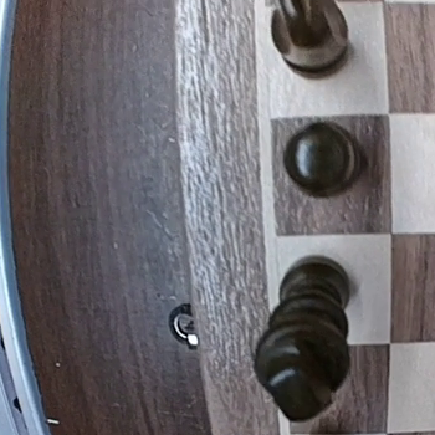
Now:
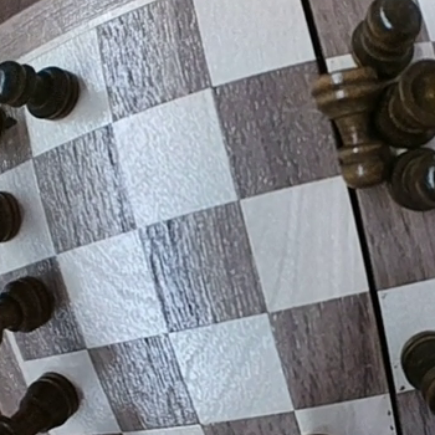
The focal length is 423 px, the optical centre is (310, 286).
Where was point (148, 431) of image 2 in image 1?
[426, 344]
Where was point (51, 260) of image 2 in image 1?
[378, 118]
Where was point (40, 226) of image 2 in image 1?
[374, 76]
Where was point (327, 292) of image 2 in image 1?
out of view
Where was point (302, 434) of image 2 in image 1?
out of view
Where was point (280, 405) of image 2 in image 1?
out of view
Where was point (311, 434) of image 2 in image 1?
out of view
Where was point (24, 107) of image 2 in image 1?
out of view
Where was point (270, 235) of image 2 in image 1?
out of view
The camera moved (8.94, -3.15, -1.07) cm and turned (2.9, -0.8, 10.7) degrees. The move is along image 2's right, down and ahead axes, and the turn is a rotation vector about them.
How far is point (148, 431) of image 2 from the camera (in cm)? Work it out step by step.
In image 1: (426, 344)
Lens distortion: too large to triangulate
Depth by eye: about 12.4 cm
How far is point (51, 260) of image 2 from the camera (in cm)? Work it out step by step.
In image 1: (378, 118)
Lens distortion: too large to triangulate
Depth by eye: about 11.1 cm
